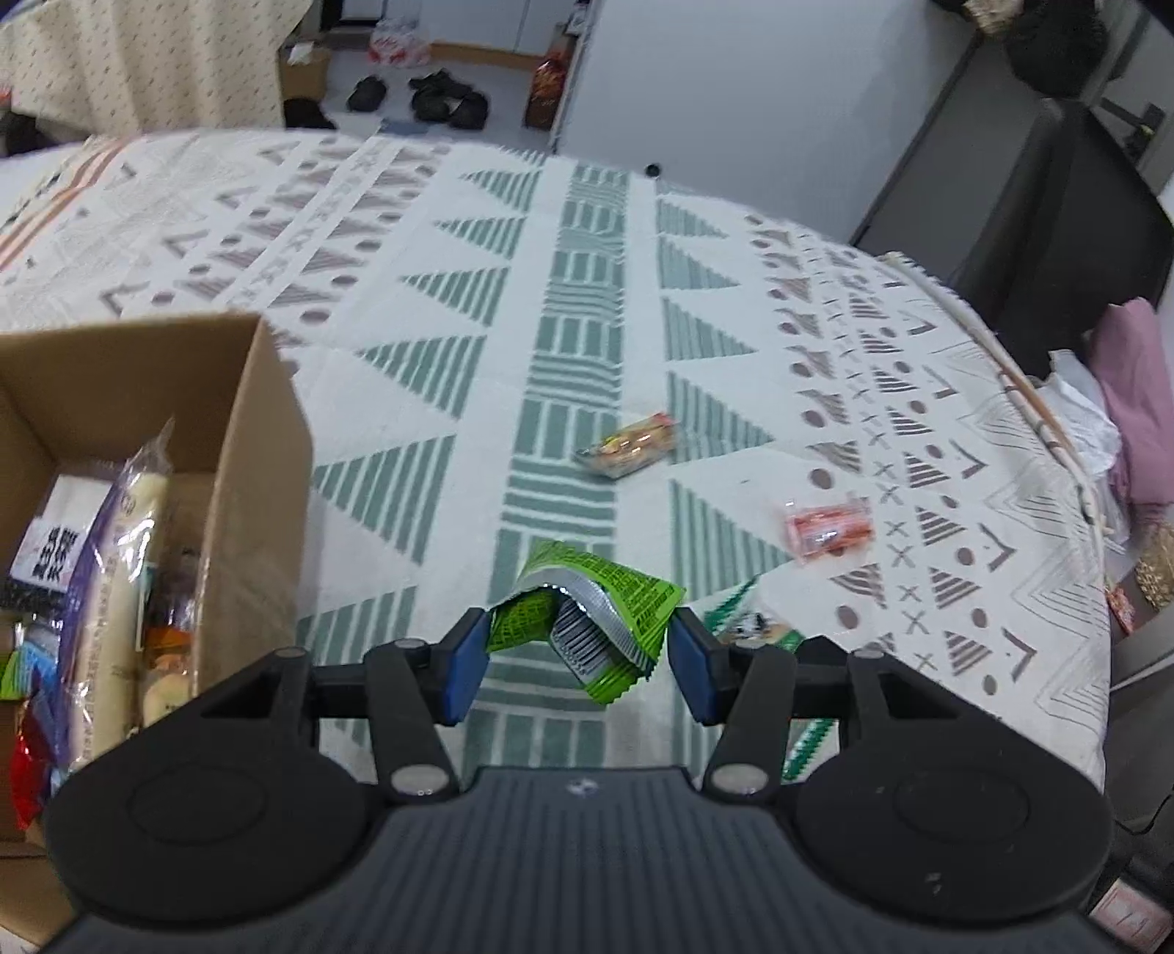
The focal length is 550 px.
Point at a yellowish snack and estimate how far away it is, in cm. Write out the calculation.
Location: (632, 445)
Edge pixels: (621, 429), (639, 470)
Size in pixels = sqrt((639 - 621)^2 + (470 - 429)^2) = 45 px
Real size: about 2.2 cm
Depth = focal length * real size / size in pixels = 550 * 2.2 / 45 = 26.9 cm
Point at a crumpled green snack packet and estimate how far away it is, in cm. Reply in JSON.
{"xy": [588, 610], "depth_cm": 13.6}
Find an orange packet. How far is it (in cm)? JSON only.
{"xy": [830, 529], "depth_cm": 28.5}
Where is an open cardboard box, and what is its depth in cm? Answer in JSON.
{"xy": [250, 441], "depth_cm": 13.6}
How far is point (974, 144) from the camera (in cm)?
85.1
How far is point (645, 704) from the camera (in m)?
0.209
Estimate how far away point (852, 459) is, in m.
0.327
